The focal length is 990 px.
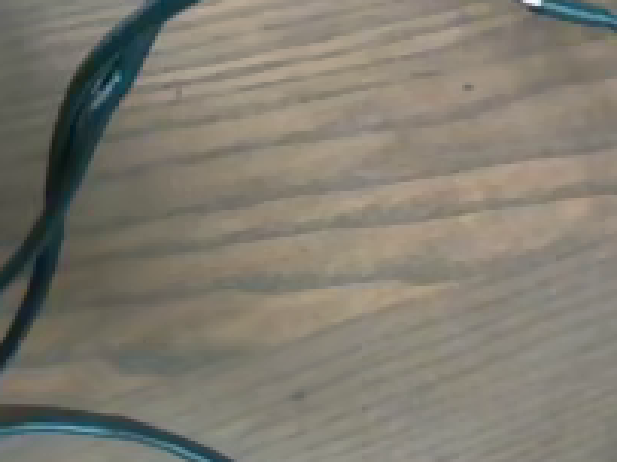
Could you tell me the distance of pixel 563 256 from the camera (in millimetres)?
330

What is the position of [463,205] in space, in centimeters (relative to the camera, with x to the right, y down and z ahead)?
(4.8, -0.8, 32.6)

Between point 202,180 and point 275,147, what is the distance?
0.089ft

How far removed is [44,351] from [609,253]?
184mm

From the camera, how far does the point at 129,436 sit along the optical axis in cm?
27.1

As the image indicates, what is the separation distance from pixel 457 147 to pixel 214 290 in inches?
3.82

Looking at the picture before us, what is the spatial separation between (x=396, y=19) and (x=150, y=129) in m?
0.096

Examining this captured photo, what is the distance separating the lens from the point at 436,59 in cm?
34.4

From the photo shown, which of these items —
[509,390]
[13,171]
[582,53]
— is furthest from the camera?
[582,53]

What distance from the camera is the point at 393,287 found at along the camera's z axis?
0.310 meters

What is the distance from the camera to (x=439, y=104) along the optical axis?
338mm

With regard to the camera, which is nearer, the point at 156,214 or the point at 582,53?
the point at 156,214

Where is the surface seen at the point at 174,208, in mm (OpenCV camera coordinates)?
(-41, -7, 299)

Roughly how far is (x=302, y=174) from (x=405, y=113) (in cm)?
4.3

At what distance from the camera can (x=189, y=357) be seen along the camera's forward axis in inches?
11.20

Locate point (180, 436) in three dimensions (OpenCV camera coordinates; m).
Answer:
(-0.037, 0.058, 0.276)

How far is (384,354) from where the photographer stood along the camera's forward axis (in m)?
0.302

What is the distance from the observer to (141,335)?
28.2 cm

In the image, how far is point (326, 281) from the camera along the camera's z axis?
0.305m

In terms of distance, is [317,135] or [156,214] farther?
[317,135]

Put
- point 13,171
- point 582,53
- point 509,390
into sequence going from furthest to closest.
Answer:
point 582,53 > point 509,390 > point 13,171

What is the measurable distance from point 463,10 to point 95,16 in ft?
0.419
